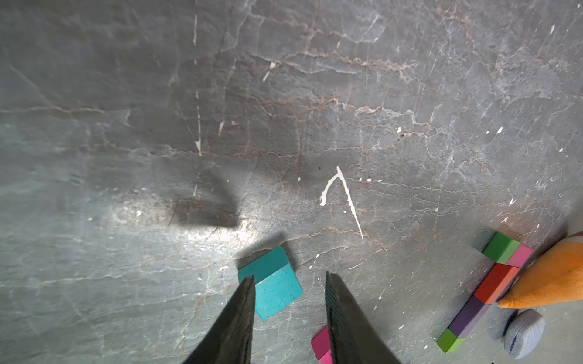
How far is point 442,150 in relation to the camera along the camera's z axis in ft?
0.489

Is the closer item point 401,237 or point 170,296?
point 170,296

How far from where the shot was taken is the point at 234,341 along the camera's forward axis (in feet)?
0.205

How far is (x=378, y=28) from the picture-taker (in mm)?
99

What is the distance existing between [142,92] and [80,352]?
0.422ft

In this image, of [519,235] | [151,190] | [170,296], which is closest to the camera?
[151,190]

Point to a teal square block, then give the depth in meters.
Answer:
(273, 283), 0.114 meters

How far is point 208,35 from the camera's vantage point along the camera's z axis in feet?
0.250

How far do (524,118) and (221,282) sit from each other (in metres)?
0.266

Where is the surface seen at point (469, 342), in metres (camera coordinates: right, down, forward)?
(0.332, 0.294, 0.379)

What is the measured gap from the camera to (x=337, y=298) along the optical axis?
0.076 meters

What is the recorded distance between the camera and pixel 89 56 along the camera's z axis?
0.067m

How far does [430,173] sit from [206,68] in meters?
0.161

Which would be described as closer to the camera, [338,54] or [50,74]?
[50,74]

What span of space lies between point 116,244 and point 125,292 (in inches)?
1.08

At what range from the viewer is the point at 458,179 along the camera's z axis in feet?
0.558

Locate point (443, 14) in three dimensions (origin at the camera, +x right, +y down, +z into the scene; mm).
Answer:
(82, -80, 109)

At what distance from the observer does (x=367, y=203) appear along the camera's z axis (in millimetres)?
141
